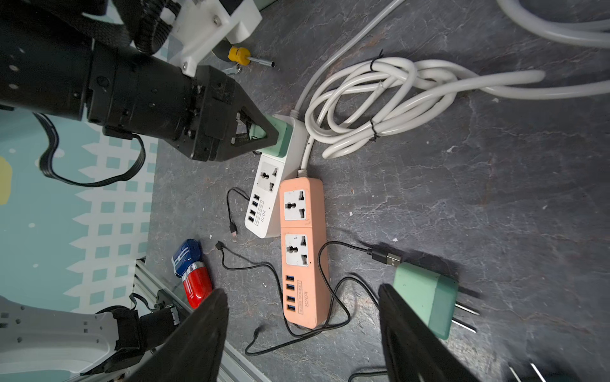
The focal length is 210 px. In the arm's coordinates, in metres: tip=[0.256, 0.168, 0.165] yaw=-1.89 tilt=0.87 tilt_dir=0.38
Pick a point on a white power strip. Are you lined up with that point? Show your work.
White power strip: pixel (264, 198)
Going straight down, the gripper lands at: (301, 306)
Offset right in the picture ≈ -0.157 m
Offset up in the picture ≈ 0.064 m
Picture right, in the arm's axes = (cos(yaw), sin(yaw)) = (cos(-1.89), sin(-1.89)) = (-0.314, -0.949)
Picture up, in the arm's axes = (-sin(yaw), cos(yaw)) = (0.949, -0.314)
Move = offset right * picture right + offset up * picture up = -0.157 * (-0.314, -0.949) + 0.064 * (0.949, -0.314) = (0.110, 0.129) m
New position = tip + move = (0.256, 0.168) + (0.110, 0.129) = (0.366, 0.297) m
Length of the move = sqrt(0.110^2 + 0.129^2) = 0.170 m
Lined up (within 0.02 m)? 0.170 >= 0.02, so no
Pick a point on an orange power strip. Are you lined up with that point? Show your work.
Orange power strip: pixel (301, 247)
Going straight down, the gripper lands at: (301, 306)
Offset right in the picture ≈ -0.095 m
Offset up in the picture ≈ 0.007 m
Picture right, in the arm's axes = (cos(yaw), sin(yaw)) = (cos(-1.89), sin(-1.89)) = (-0.314, -0.949)
Picture up, in the arm's axes = (-sin(yaw), cos(yaw)) = (0.949, -0.314)
Move = offset right * picture right + offset up * picture up = -0.095 * (-0.314, -0.949) + 0.007 * (0.949, -0.314) = (0.036, 0.088) m
New position = tip + move = (0.256, 0.168) + (0.036, 0.088) = (0.292, 0.256) m
Length of the move = sqrt(0.036^2 + 0.088^2) = 0.095 m
Lined up (within 0.02 m)? 0.095 >= 0.02, so no
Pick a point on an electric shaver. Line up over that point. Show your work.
Electric shaver: pixel (191, 275)
Going straight down, the gripper lands at: (301, 306)
Offset right in the picture ≈ -0.353 m
Offset up in the picture ≈ -0.060 m (as if seen from straight overhead; perspective puts the point's pixel above the landing spot)
Picture right, in the arm's axes = (cos(yaw), sin(yaw)) = (cos(-1.89), sin(-1.89)) = (-0.314, -0.949)
Picture up, in the arm's axes = (-sin(yaw), cos(yaw)) = (0.949, -0.314)
Move = offset right * picture right + offset up * picture up = -0.353 * (-0.314, -0.949) + (-0.060) * (0.949, -0.314) = (0.054, 0.354) m
New position = tip + move = (0.256, 0.168) + (0.054, 0.354) = (0.310, 0.522) m
Length of the move = sqrt(0.054^2 + 0.354^2) = 0.358 m
Lined up to begin with (within 0.02 m)? 0.358 >= 0.02, so no
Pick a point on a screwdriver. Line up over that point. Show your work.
Screwdriver: pixel (239, 54)
Going straight down, the gripper lands at: (301, 306)
Offset right in the picture ≈ -0.226 m
Offset up in the picture ≈ 0.301 m
Picture right, in the arm's axes = (cos(yaw), sin(yaw)) = (cos(-1.89), sin(-1.89)) = (-0.314, -0.949)
Picture up, in the arm's axes = (-sin(yaw), cos(yaw)) = (0.949, -0.314)
Move = offset right * picture right + offset up * picture up = -0.226 * (-0.314, -0.949) + 0.301 * (0.949, -0.314) = (0.357, 0.120) m
New position = tip + move = (0.256, 0.168) + (0.357, 0.120) = (0.613, 0.288) m
Length of the move = sqrt(0.357^2 + 0.120^2) = 0.377 m
Lined up to begin with (within 0.02 m)? 0.377 >= 0.02, so no
